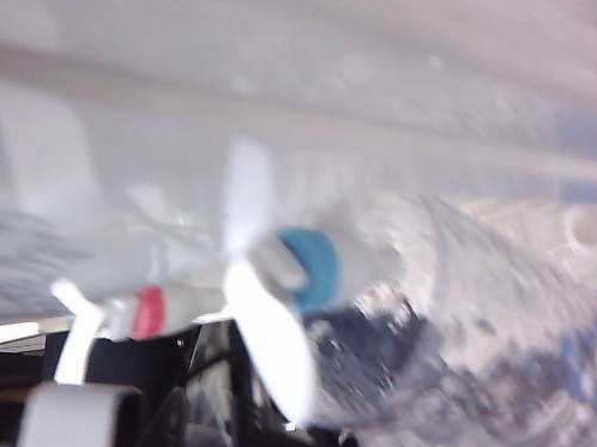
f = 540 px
The forward distance from the fingertips along the gripper's axis to the red-banded tap at (148, 310) is 11cm.
Aligning the TCP with the red-banded tap at (148, 310) requires a shift to the left.
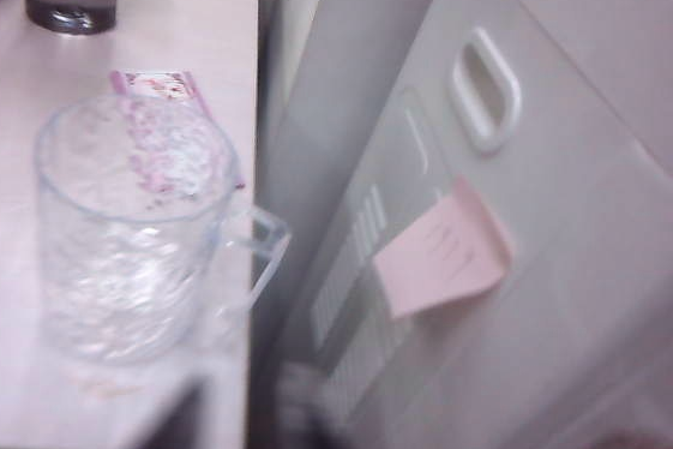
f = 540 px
The forward distance from the fingertips along the gripper's axis to the plastic mug at (134, 228) is 10cm.
Aligning the TCP with the plastic mug at (134, 228) requires a shift to the left.
